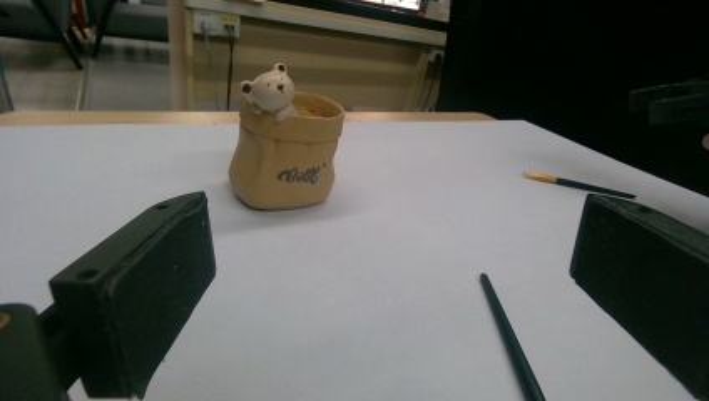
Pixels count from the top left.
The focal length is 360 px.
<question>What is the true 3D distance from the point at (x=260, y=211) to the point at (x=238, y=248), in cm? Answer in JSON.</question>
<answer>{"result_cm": 4.7}</answer>
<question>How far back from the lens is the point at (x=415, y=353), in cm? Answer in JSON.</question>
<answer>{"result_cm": 19.1}</answer>
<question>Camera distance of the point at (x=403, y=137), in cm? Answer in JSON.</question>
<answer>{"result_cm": 49.8}</answer>
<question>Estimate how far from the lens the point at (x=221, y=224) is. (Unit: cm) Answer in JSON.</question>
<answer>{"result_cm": 25.4}</answer>
